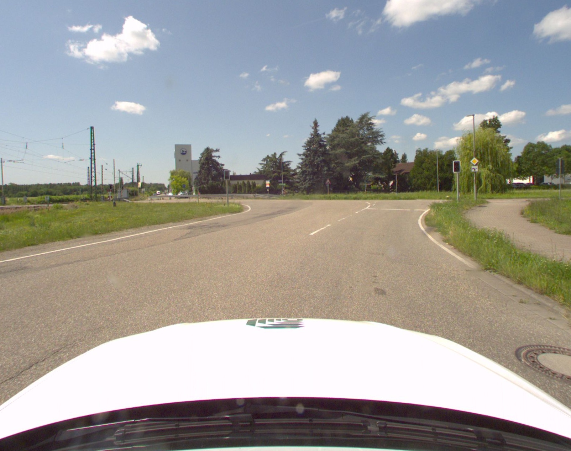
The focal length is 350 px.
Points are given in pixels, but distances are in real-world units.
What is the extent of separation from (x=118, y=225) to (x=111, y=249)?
263 inches

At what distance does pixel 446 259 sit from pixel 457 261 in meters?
0.25

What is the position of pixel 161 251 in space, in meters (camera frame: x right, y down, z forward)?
(-2.95, 0.60, 8.14)

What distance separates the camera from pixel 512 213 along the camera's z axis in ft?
61.2

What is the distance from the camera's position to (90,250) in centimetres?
818

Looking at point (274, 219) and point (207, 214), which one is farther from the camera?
point (207, 214)

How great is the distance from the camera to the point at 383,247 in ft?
28.9

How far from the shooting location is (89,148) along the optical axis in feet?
155

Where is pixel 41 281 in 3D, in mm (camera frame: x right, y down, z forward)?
(-3922, 885, 5502)

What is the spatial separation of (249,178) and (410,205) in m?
51.4

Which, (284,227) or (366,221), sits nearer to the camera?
(284,227)

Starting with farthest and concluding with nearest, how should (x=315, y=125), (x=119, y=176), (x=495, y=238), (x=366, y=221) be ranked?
(x=315, y=125) → (x=119, y=176) → (x=366, y=221) → (x=495, y=238)

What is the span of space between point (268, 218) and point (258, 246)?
7.60 metres

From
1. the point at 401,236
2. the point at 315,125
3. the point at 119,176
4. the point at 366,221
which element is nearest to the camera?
the point at 401,236

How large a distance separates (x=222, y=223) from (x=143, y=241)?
521 centimetres

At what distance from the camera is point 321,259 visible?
7.47 m

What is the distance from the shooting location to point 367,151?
6920 centimetres

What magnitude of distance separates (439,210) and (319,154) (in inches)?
2000

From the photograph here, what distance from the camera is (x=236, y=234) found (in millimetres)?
11039

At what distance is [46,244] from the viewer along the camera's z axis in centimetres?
974

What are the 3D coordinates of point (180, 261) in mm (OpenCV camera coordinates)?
(-2173, 717, 7163)

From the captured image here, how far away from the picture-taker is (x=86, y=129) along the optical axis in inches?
1847

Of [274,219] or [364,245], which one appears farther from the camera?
[274,219]
